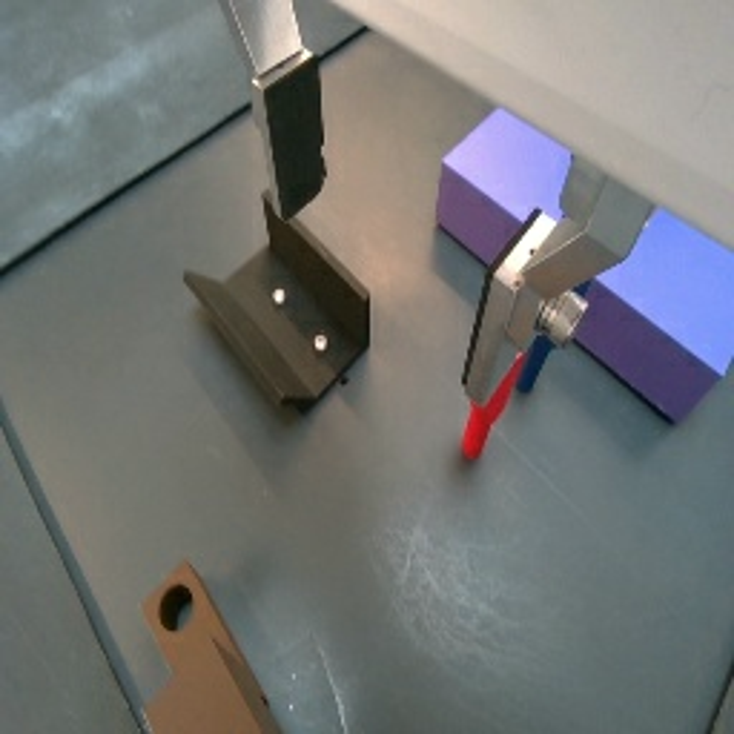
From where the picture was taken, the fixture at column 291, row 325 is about 359 millimeters away.
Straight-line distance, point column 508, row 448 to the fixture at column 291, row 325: 181 millimeters.
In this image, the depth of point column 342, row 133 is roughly 475 millimeters.
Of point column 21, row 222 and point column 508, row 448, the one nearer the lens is point column 508, row 448.
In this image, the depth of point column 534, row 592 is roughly 281 millimeters.
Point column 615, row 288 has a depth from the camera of 313 millimeters.
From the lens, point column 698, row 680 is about 259 millimeters away.
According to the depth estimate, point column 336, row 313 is 357 millimeters from the camera.
